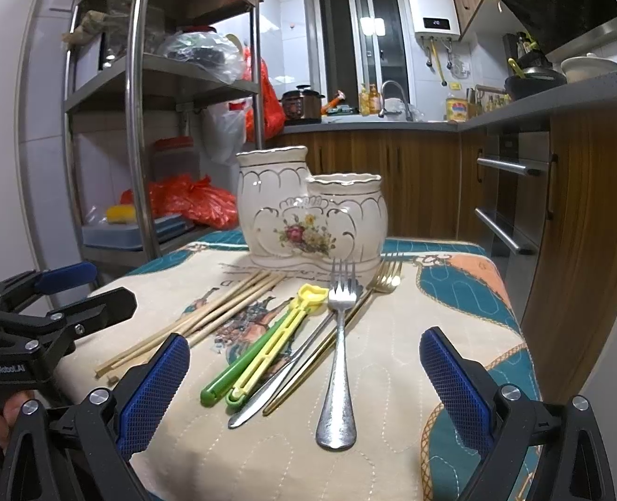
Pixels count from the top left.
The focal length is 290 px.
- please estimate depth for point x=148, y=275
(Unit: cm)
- 31.7 cm
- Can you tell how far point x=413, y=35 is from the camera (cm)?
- 166.2 cm
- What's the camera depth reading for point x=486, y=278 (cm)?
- 25.9 cm
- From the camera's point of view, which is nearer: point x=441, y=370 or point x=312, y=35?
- Point x=441, y=370
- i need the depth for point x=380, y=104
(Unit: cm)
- 195.9 cm
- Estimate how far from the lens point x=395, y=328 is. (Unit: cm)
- 20.4 cm
